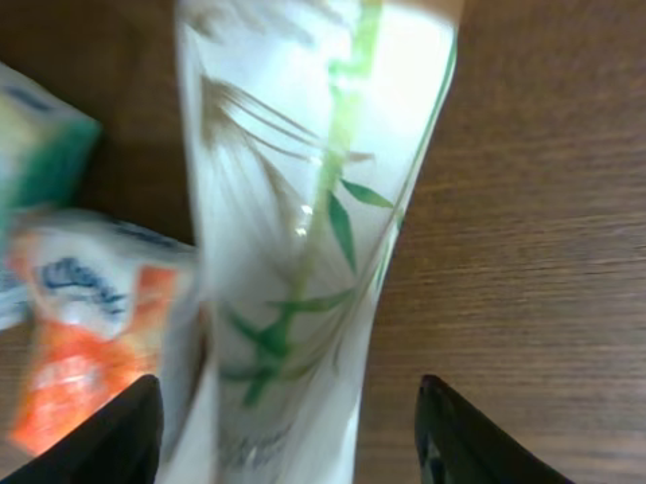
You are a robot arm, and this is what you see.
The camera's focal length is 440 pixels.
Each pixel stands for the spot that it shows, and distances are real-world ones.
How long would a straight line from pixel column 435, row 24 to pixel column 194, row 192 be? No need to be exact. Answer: 3 inches
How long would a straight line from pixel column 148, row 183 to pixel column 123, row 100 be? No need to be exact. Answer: 1 inch
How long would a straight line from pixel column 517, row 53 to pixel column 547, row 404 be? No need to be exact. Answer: 3 inches
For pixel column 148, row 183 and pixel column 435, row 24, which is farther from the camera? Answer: Pixel column 148, row 183
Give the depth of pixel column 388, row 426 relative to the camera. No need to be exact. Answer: 5 inches
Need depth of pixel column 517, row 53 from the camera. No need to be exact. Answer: 4 inches
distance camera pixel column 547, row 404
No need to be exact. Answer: 5 inches
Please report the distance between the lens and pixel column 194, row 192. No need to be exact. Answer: 5 inches
